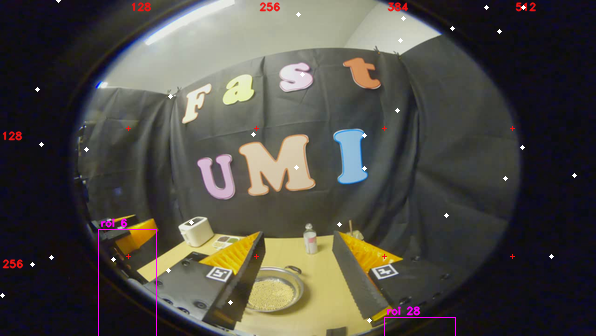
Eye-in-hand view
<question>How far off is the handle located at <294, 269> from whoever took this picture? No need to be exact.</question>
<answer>The camera is 49 centimeters from the handle located at <294, 269>.</answer>
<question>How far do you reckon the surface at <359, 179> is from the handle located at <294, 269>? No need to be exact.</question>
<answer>Somewhere around 58 centimeters.</answer>
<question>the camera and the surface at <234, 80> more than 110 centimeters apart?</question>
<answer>no</answer>
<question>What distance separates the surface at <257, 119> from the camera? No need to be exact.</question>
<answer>That's 74 centimeters.</answer>
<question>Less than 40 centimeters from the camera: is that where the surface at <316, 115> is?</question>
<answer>no</answer>
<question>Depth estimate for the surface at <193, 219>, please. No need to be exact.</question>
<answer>That's 81 centimeters.</answer>
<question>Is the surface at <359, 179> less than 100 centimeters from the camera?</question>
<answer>yes</answer>
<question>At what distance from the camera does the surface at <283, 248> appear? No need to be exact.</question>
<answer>It's roughly 72 centimeters from the lens.</answer>
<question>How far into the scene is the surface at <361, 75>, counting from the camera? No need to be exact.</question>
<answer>Depth: 64 centimeters.</answer>
